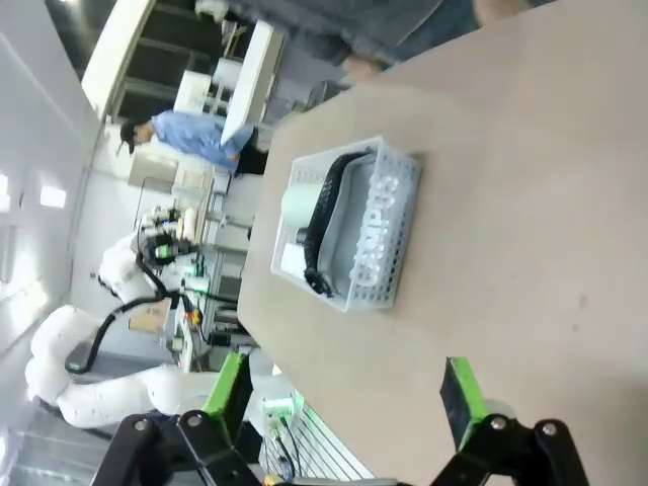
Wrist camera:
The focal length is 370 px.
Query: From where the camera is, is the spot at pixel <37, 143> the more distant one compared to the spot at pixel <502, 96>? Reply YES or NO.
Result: YES
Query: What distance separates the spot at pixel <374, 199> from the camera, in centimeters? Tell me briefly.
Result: 43 cm.
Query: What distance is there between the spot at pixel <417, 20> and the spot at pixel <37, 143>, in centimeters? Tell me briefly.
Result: 362 cm
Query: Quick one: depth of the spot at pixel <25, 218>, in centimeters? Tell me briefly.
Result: Roughly 267 cm.
